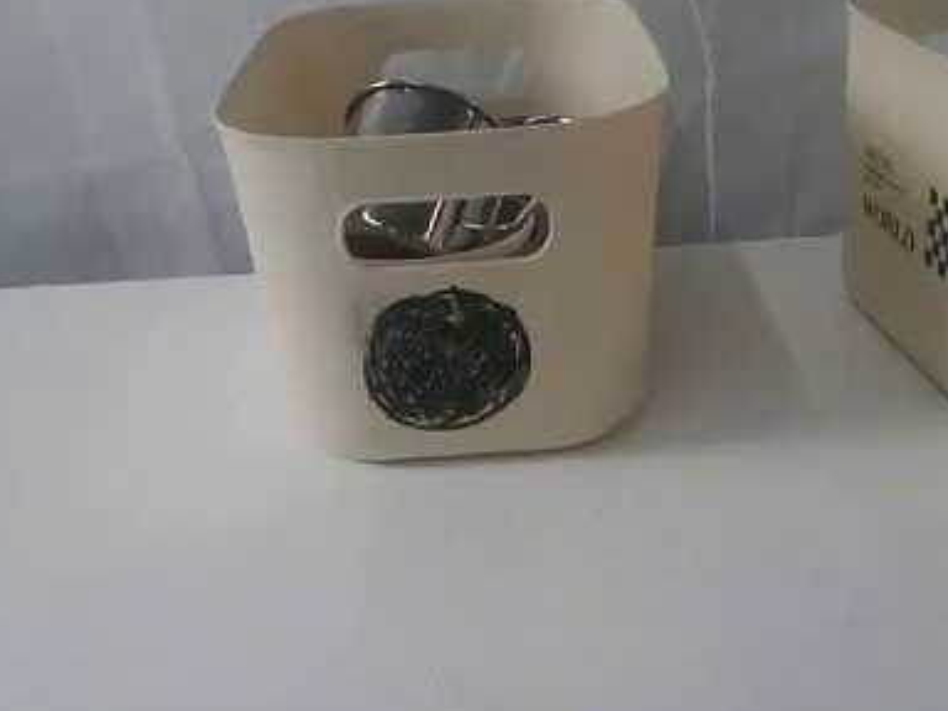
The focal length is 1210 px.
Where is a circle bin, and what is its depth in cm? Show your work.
Pixel: (443, 356)
Edges: (251, 241), (652, 212)
Size in the image = √((652 − 251)² + (241 − 212)²) = 402 px
Actual size ≈ 15.4 cm
Depth = focal length × actual size ÷ size in the image = 1210 × 15.4 ÷ 402 = 46.4 cm
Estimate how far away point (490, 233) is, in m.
0.481
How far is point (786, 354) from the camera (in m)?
0.604
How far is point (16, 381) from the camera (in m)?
0.630
